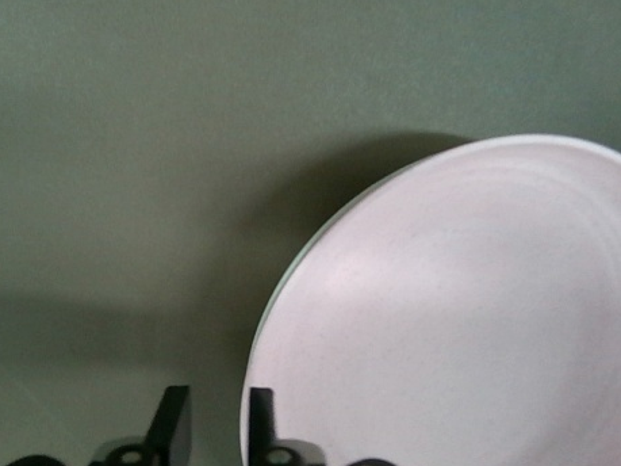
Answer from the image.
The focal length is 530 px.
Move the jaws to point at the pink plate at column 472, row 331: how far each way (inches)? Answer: right: 4.0 inches; up: 0.8 inches
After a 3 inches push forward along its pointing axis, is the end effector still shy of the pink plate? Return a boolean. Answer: false
